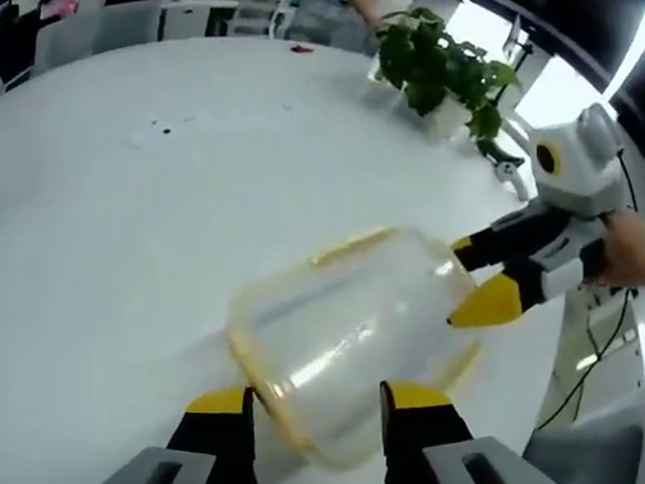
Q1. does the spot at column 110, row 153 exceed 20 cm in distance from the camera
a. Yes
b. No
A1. a. Yes

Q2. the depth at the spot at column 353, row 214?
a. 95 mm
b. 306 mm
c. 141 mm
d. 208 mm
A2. b. 306 mm

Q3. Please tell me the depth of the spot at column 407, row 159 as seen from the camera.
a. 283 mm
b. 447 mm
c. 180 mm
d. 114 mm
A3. b. 447 mm

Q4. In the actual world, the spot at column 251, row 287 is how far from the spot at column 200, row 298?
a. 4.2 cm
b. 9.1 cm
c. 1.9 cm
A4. a. 4.2 cm

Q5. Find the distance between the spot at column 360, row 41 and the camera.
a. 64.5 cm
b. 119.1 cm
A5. b. 119.1 cm

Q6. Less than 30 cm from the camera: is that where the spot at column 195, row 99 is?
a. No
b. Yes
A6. a. No

